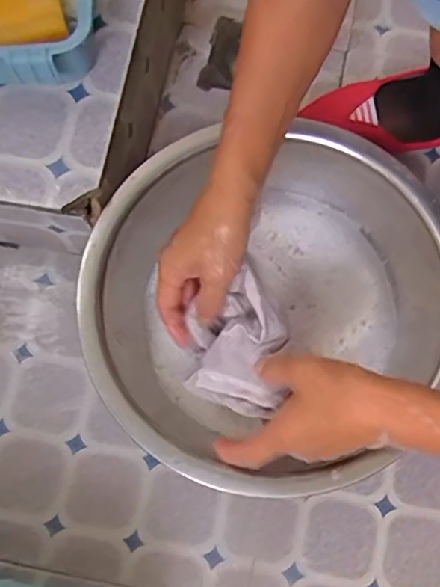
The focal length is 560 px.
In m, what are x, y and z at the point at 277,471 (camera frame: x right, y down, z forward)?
(0.046, 0.142, 0.432)

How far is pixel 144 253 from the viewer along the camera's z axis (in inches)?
21.83

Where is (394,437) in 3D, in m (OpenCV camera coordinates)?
(0.113, 0.094, 0.350)

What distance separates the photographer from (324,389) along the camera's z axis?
368 mm

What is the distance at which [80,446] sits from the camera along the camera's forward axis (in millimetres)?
536

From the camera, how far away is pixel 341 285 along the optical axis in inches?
21.51

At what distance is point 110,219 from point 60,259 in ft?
0.406

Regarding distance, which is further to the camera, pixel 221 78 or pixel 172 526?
pixel 221 78

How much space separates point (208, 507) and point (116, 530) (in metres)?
0.086

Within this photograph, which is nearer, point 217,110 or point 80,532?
point 80,532

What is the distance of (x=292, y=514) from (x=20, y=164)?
39.8cm

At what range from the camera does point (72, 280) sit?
0.586 m

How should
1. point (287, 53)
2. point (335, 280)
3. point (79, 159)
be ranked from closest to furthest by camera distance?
1. point (287, 53)
2. point (79, 159)
3. point (335, 280)

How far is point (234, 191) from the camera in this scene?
0.428 meters

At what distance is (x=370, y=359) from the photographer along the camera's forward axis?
52.1 cm

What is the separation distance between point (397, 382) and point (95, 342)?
0.244 m

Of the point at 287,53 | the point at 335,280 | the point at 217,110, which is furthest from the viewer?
the point at 217,110

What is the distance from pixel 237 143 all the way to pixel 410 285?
22.5 cm

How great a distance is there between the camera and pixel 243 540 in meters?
0.503

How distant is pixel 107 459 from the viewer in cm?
53.0

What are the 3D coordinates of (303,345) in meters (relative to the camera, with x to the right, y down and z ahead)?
(0.081, 0.051, 0.530)

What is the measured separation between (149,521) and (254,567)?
0.105 meters
